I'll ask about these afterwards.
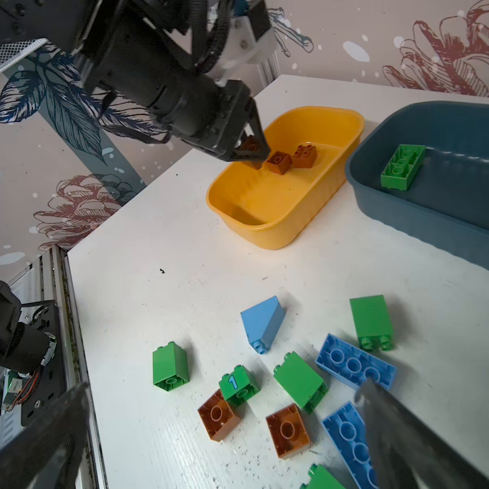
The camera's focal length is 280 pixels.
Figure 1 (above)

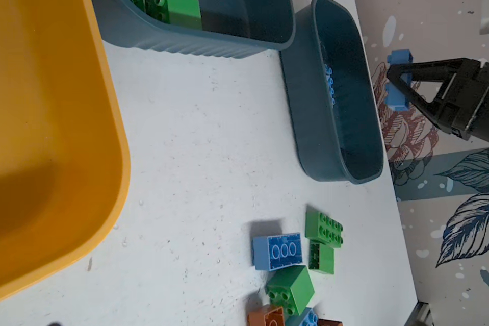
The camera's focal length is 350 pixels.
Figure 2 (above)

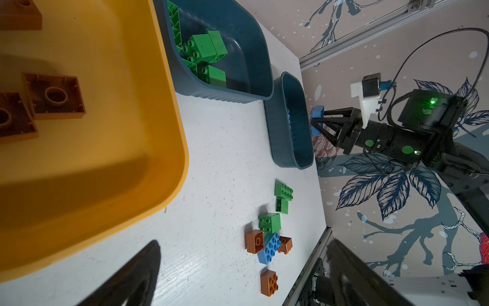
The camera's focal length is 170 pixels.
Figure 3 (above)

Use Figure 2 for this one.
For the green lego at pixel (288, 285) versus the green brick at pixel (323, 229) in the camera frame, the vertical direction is down.
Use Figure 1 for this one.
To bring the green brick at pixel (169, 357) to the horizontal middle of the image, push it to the right.
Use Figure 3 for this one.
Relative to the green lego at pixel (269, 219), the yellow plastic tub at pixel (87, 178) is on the left in the image.
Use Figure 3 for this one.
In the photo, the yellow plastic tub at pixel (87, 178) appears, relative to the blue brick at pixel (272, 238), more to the left.
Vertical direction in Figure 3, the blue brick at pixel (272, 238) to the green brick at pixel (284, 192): up.
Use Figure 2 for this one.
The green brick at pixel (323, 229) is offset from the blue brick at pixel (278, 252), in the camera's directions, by 6.7 cm right, 0.5 cm up and 7.8 cm forward.
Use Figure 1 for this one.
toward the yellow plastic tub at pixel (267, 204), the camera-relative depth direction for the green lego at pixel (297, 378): farther
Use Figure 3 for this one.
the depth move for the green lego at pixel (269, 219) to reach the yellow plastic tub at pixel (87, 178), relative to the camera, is closer
